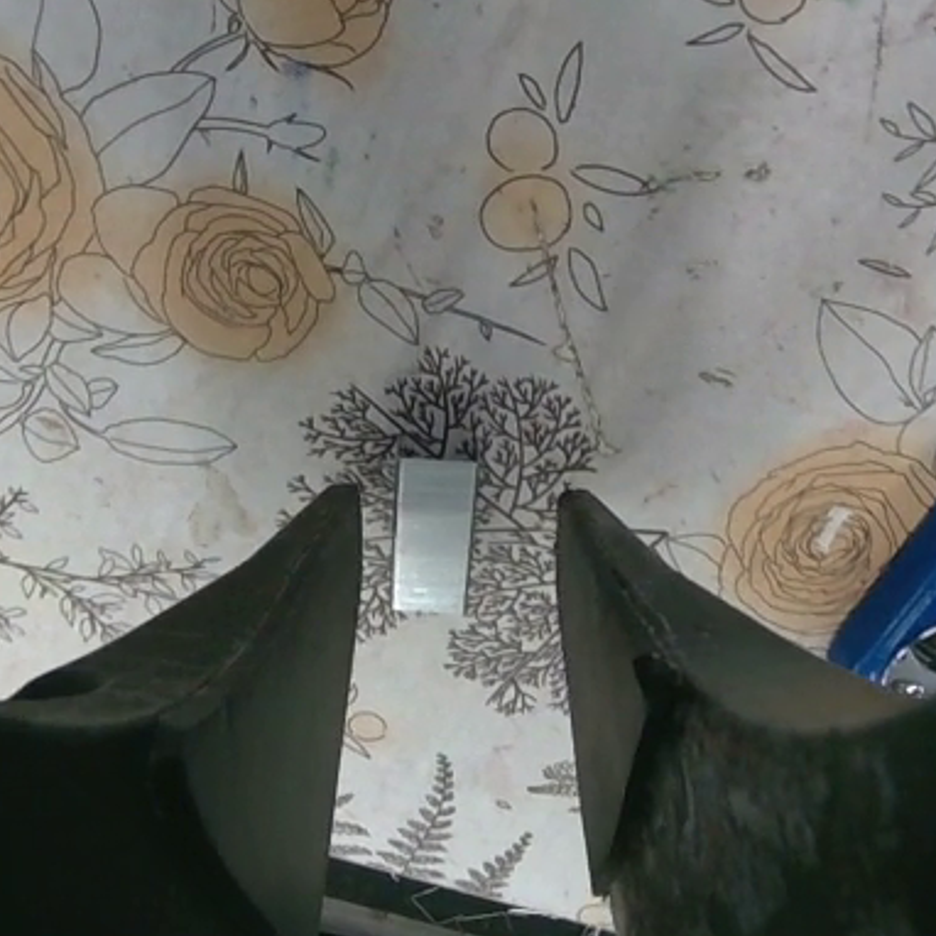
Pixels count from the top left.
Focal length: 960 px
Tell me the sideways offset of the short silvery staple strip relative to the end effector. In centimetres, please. The left-right offset of the short silvery staple strip with respect to the end effector is 0.4 cm left.
